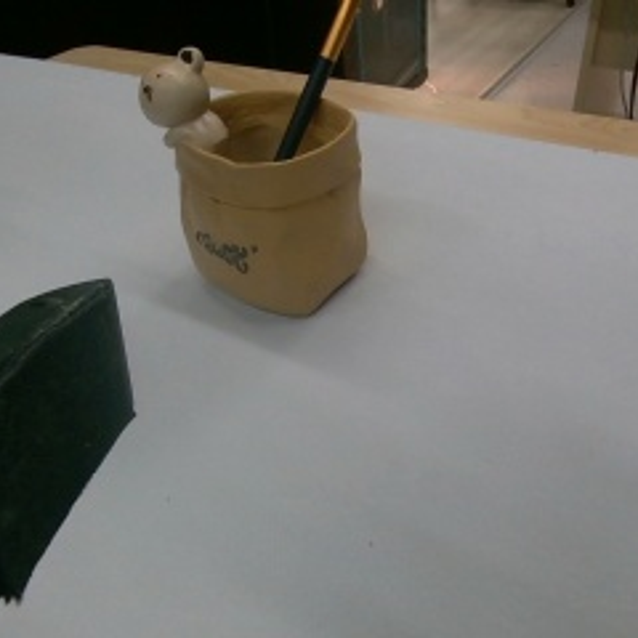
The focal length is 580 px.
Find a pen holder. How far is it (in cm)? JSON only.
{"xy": [275, 232], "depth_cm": 23.0}
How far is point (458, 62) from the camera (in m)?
2.38
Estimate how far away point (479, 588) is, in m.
0.17
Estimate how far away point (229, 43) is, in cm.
142.8
